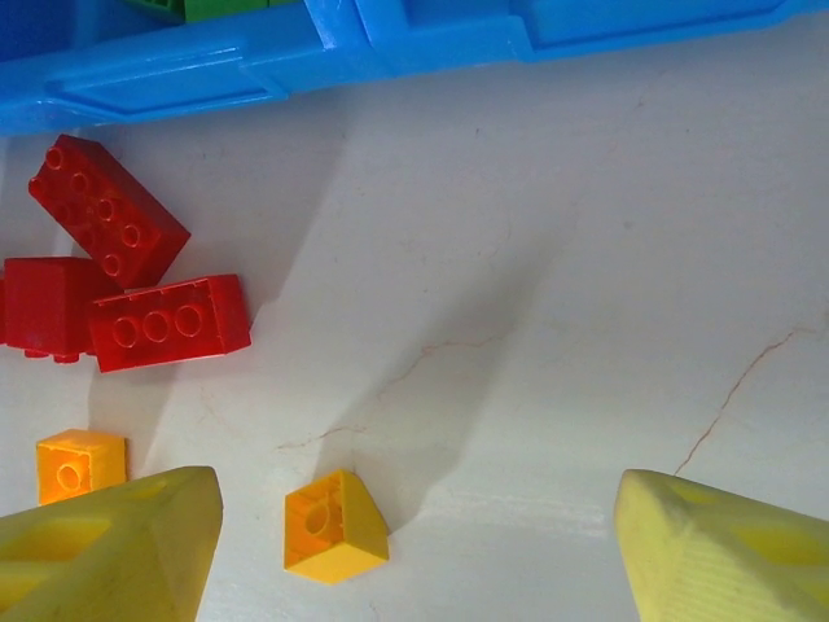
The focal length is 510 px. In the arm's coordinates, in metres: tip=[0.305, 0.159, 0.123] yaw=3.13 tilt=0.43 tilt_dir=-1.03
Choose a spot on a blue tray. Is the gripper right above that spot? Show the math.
Blue tray: pixel (82, 61)
Where the gripper would land: (482, 369)
Gap right in the picture ~ -0.125 m
Gap up in the picture ~ 0.106 m
Picture right, in the arm's axes = (cos(yaw), sin(yaw)) = (cos(3.13), sin(3.13)) = (-1.000, 0.012)
Picture up, in the arm's axes = (-sin(yaw), cos(yaw)) = (-0.012, -1.000)
Move = gap right * picture right + gap up * picture up = -0.125 * (-1.000, 0.012) + 0.106 * (-0.012, -1.000) = (0.124, -0.107) m
New position = tip + move = (0.305, 0.159) + (0.124, -0.107) = (0.429, 0.052) m
Distance to move = sqrt(0.124**2 + (-0.107)**2) = 0.164 m
Lined up (within 0.02 m)? 0.164 >= 0.02, so no
